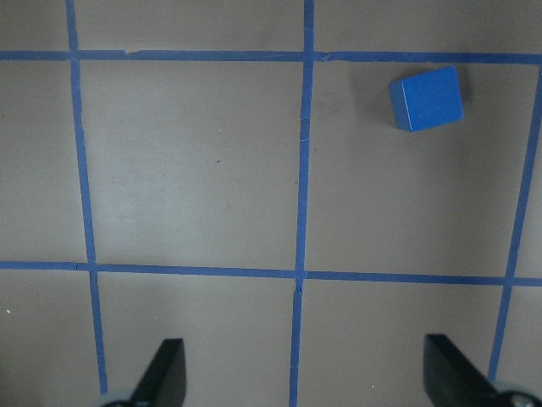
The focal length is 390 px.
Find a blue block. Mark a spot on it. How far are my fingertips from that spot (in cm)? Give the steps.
Where the fingertips would meet: at (301, 345), depth ~ 16.0 cm
Blue block: at (426, 99), depth ~ 35.7 cm
Forward = object depth - fingertip depth = 35.7 - 16.0 = 19.7 cm
Right of the fingertips ~ 12.8 cm
Down from the fingertips ~ -15.2 cm
Distance = sqrt(forward**2 + right**2 + down**2) = sqrt(19.7**2 + 12.8**2 + (-15.2)**2) = 28.0 cm
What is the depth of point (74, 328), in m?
0.489
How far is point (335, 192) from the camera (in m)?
0.433
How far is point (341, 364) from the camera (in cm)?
48.2
